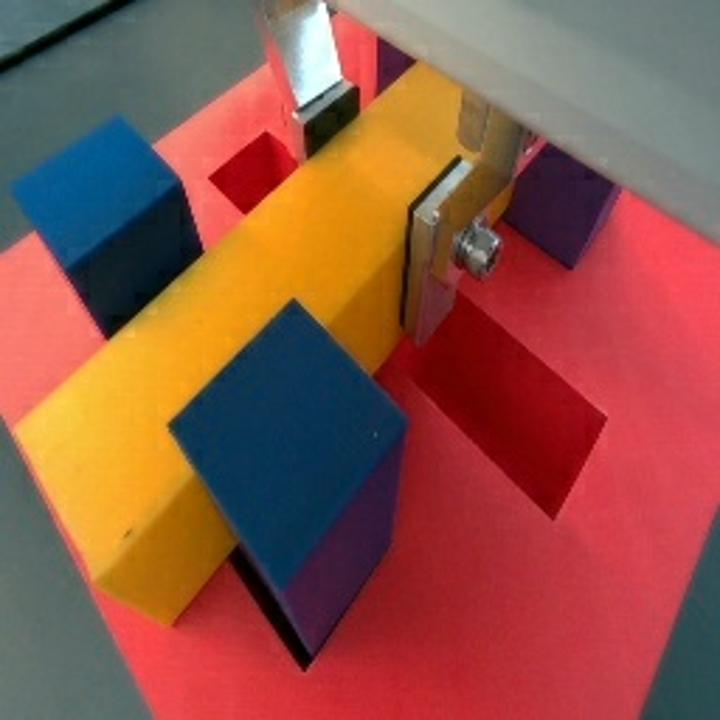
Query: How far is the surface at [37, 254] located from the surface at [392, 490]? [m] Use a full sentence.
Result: The 3D distance between the surface at [37, 254] and the surface at [392, 490] comes to 0.161 m.
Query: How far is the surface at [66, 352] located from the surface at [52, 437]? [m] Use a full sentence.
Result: The 3D distance between the surface at [66, 352] and the surface at [52, 437] comes to 0.069 m.
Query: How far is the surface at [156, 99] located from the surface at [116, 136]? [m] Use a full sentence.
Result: The 3D distance between the surface at [156, 99] and the surface at [116, 136] comes to 0.226 m.
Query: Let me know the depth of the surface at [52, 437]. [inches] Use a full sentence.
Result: The camera sees the surface at [52, 437] at a depth of 3.6 in.
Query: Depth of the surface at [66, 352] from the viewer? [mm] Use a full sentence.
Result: The range from the camera to the surface at [66, 352] is 149 mm.
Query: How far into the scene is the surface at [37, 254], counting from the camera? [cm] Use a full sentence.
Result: From the viewpoint of this photo, the surface at [37, 254] is 16.9 cm away.
